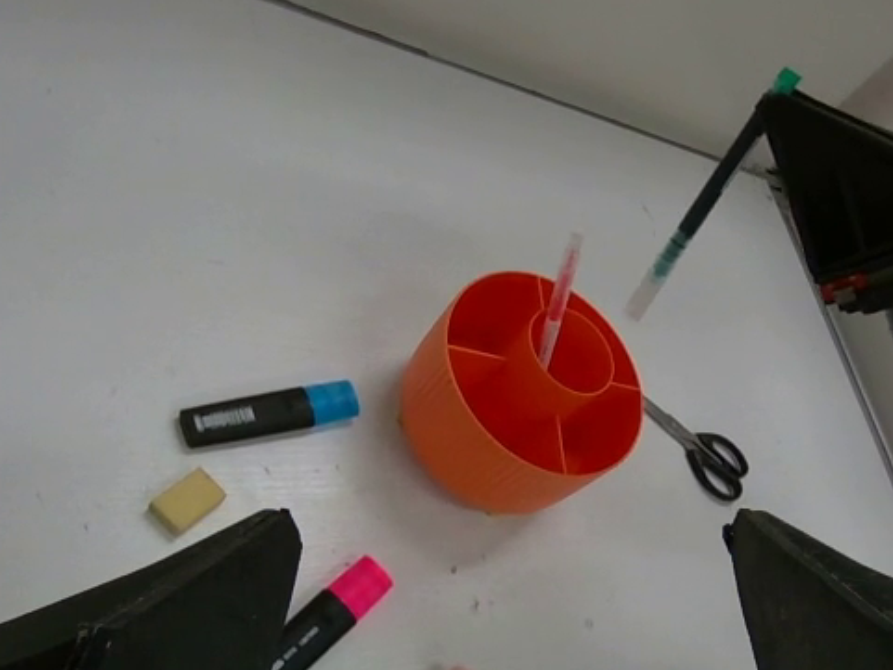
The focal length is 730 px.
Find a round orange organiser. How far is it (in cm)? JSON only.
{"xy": [550, 424], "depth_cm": 44.3}
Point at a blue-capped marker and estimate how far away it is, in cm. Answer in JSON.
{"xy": [333, 401], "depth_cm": 45.4}
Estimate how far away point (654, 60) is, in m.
0.772
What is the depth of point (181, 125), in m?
0.499
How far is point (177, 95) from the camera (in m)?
0.508
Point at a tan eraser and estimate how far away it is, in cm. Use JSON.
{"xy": [195, 494], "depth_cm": 39.2}
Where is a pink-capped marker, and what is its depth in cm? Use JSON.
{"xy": [348, 600], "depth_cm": 40.8}
